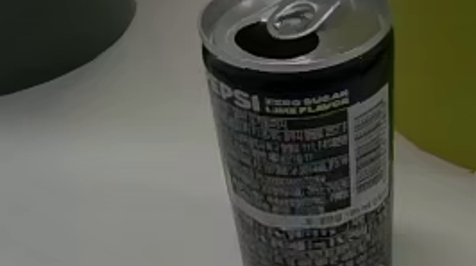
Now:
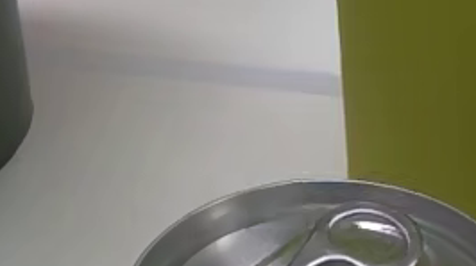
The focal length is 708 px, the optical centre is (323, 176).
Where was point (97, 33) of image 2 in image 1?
out of view
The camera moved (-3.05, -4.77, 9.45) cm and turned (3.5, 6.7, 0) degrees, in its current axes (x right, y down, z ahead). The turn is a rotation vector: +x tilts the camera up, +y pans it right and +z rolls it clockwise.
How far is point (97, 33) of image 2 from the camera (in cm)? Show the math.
In image 1: out of view, so can't triangulate
Depth by eye ~ 37.5 cm
